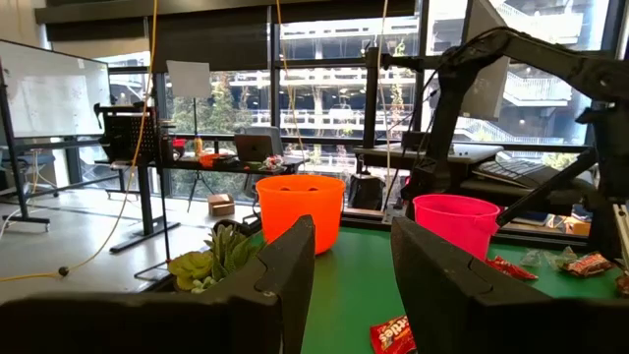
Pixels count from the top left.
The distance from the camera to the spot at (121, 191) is 12.7 feet.
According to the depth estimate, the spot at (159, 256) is 8.5 feet from the camera.
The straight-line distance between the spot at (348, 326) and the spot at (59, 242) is 11.0 feet.
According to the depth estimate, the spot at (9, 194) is 12.5 feet from the camera.
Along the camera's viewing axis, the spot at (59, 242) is 9.2 feet out.
